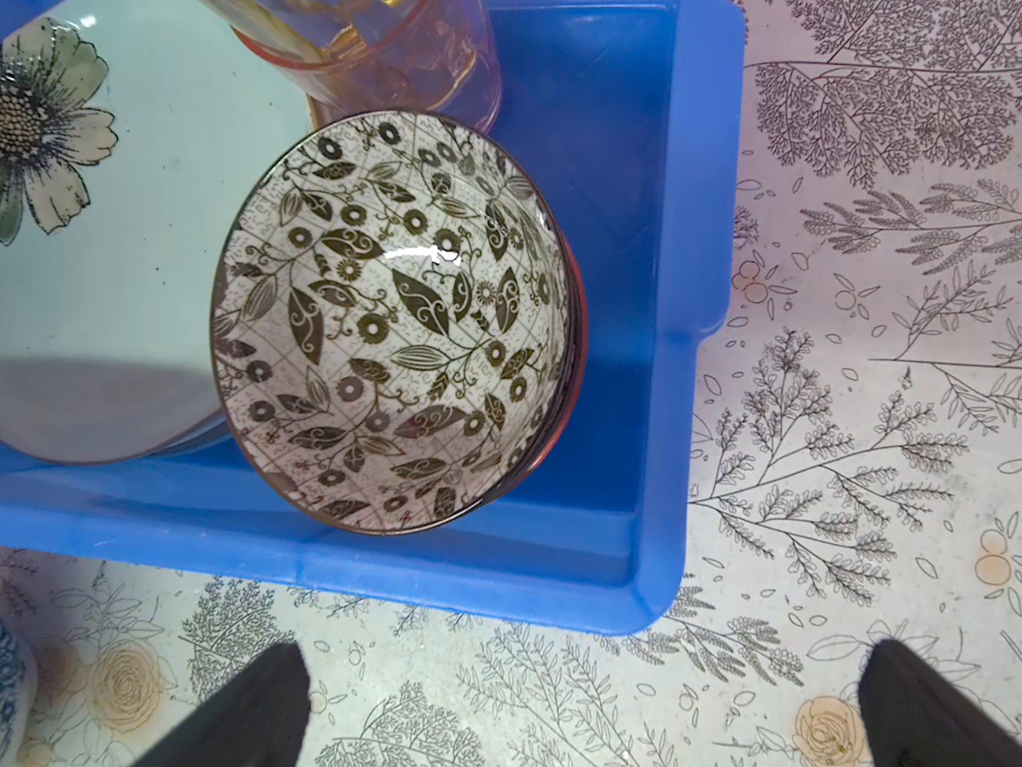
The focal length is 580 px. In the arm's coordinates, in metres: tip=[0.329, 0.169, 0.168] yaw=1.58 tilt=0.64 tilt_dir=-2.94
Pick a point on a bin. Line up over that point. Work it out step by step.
Bin: pixel (706, 207)
Where the gripper would land: (609, 592)
Gap right in the picture: about 0.028 m
Gap up in the picture: about 0.096 m
Picture right, in the arm's axes = (cos(yaw), sin(yaw)) = (cos(1.58), sin(1.58)) = (-0.009, 1.000)
Picture up, in the arm's axes = (-sin(yaw), cos(yaw)) = (-1.000, -0.009)
Move = gap right * picture right + gap up * picture up = 0.028 * (-0.009, 1.000) + 0.096 * (-1.000, -0.009) = (-0.096, 0.027) m
New position = tip + move = (0.329, 0.169) + (-0.096, 0.027) = (0.233, 0.196) m
Length of the move = sqrt((-0.096)^2 + 0.027^2) = 0.100 m
Already lined up (within 0.02 m)? 0.100 >= 0.02, so no
